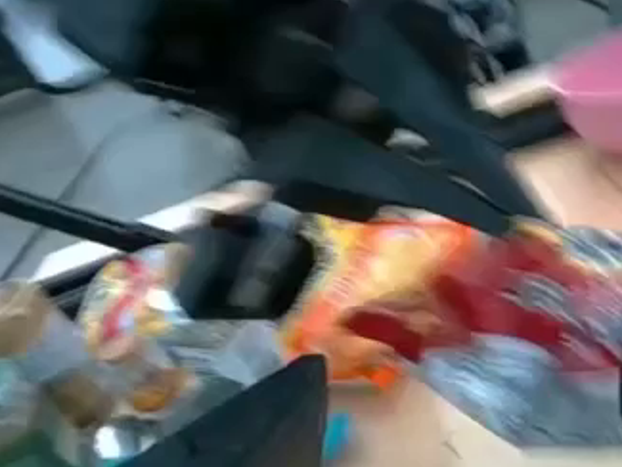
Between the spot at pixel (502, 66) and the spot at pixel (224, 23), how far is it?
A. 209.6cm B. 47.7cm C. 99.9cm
A
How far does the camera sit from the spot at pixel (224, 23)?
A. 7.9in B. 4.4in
A
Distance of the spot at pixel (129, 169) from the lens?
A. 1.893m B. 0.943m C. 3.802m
C
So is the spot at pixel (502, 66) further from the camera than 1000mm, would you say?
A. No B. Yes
B
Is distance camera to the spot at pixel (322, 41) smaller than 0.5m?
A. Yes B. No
A
